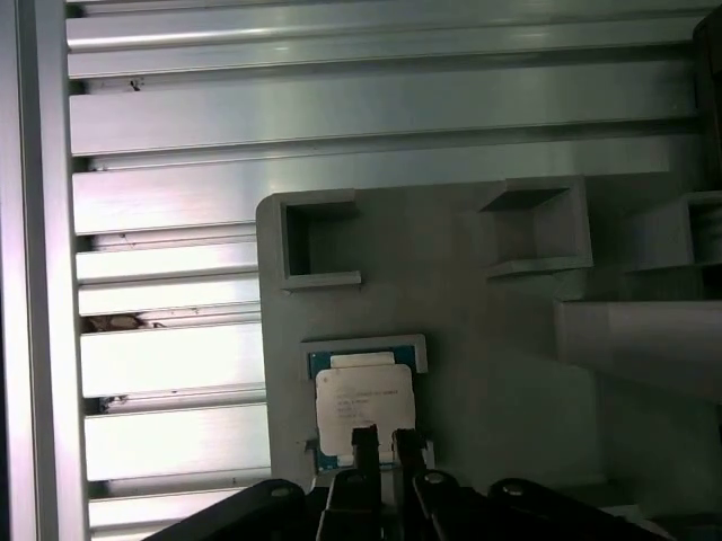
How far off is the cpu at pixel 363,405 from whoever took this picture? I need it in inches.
7.7 inches

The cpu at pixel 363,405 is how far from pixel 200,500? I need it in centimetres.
9.5 centimetres

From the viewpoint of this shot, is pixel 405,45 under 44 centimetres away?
yep

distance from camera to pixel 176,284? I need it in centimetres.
21.8 centimetres

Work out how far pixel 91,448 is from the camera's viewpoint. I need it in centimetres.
21.3 centimetres

